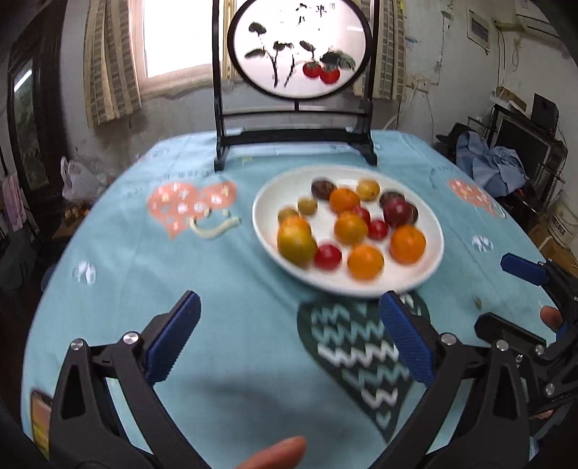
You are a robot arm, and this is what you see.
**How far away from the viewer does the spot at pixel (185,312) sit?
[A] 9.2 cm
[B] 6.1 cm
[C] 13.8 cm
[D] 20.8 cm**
A

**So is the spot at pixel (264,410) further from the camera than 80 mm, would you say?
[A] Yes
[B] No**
A

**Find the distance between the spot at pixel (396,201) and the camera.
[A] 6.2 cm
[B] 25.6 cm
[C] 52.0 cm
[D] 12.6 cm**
B

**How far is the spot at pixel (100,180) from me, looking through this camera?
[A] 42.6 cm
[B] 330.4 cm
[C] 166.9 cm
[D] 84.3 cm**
D

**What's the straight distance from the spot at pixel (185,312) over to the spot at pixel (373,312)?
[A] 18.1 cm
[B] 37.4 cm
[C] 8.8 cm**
A

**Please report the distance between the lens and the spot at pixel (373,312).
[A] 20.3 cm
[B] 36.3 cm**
A

